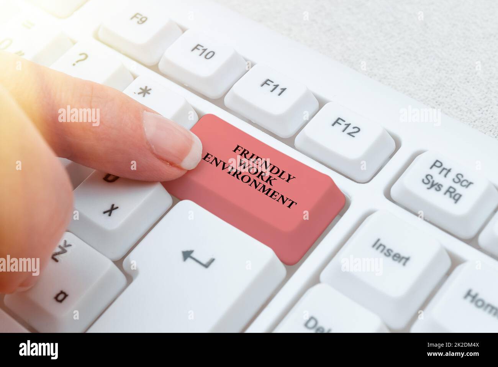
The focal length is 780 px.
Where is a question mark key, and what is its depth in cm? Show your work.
Position in the image: (94, 65)
Edge pixels: (63, 55), (132, 76)
Apparent span = √((132 - 63)² + (76 - 55)²) = 72 px
Physical span ≈ 1.8 cm
Depth = focal length · physical span / apparent span = 780 · 1.8 / 72 = 19.5 cm
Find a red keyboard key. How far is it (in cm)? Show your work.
Position in the image: (258, 189)
Edge pixels: (192, 131), (325, 227)
Apparent span = √((325 - 192)² + (227 - 131)²) = 164 px
Physical span ≈ 3.6 cm
Depth = focal length · physical span / apparent span = 780 · 3.6 / 164 = 17.1 cm
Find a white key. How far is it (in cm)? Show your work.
Position in the image: (193, 277)
Edge pixels: (89, 330), (274, 254)
Apparent span = √((274 - 89)² + (330 - 254)²) = 200 px
Physical span ≈ 4.1 cm
Depth = focal length · physical span / apparent span = 780 · 4.1 / 200 = 16.0 cm
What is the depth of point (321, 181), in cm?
16.7
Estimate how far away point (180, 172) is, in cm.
17.3
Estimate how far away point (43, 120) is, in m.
0.177
